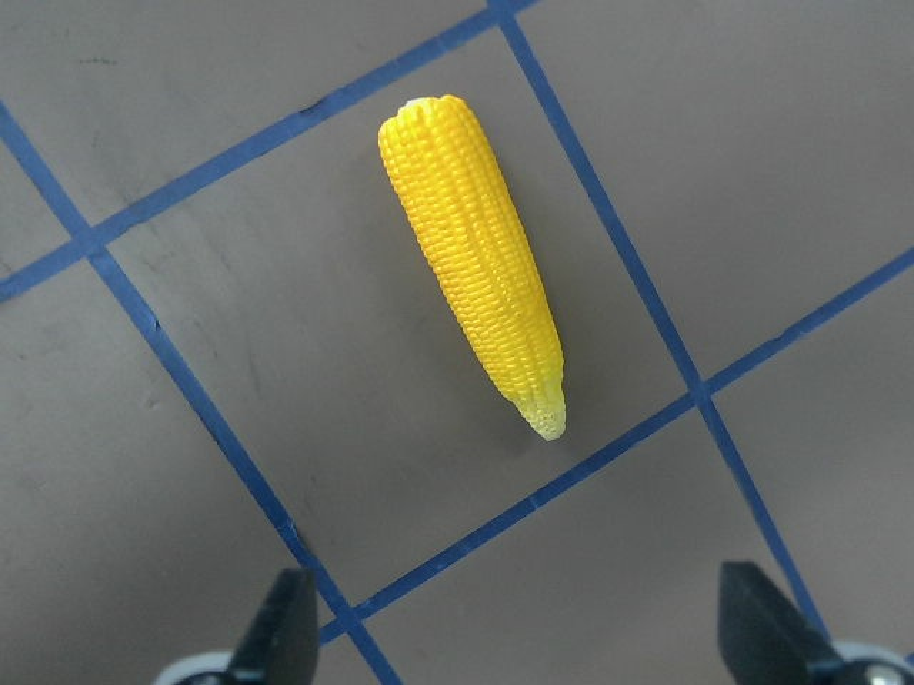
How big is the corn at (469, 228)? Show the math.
True size ≈ 18.0 cm
Endpoints: (412, 102), (562, 431)
Size in pixels = √((562 − 412)² + (431 − 102)²) = 362 px
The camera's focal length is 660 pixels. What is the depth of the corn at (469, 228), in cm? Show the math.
Depth = focal length × true size ÷ size in pixels = 660 × 18.0 ÷ 362 = 32.8 cm
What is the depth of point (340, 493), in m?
0.359
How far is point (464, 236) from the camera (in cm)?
31.0
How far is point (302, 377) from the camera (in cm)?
34.8
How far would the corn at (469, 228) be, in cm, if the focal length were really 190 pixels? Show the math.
Depth = focal length × true size ÷ size in pixels = 190 × 18.0 ÷ 362 = 9.4 cm
